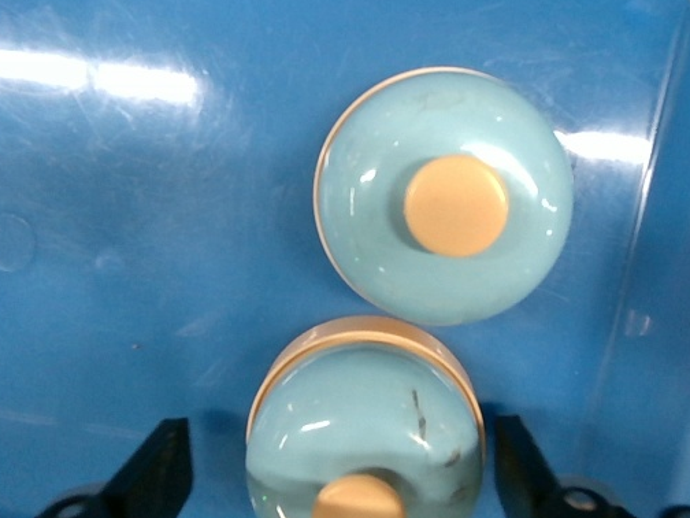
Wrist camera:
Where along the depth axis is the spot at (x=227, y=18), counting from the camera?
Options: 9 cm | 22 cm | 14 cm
14 cm
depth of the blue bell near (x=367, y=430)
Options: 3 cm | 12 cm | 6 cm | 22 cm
12 cm
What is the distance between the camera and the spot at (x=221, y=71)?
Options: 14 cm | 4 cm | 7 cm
14 cm
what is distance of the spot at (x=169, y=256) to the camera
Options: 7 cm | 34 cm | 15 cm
15 cm
